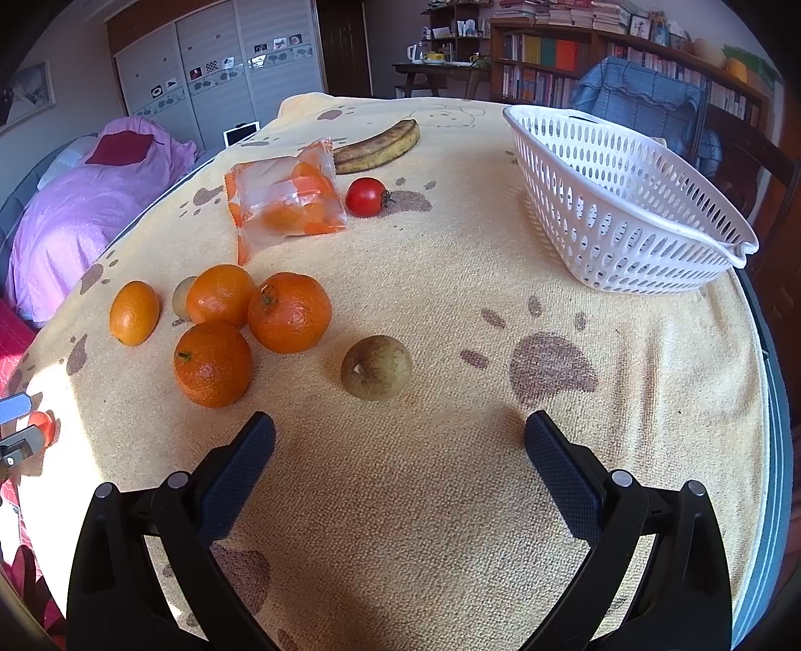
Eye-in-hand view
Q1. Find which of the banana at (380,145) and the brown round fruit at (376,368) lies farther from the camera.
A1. the banana

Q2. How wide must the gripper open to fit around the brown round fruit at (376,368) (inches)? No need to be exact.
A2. approximately 1 inch

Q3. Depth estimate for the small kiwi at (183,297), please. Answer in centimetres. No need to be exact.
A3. approximately 15 centimetres

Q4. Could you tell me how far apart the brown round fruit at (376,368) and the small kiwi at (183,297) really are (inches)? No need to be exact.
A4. approximately 5 inches

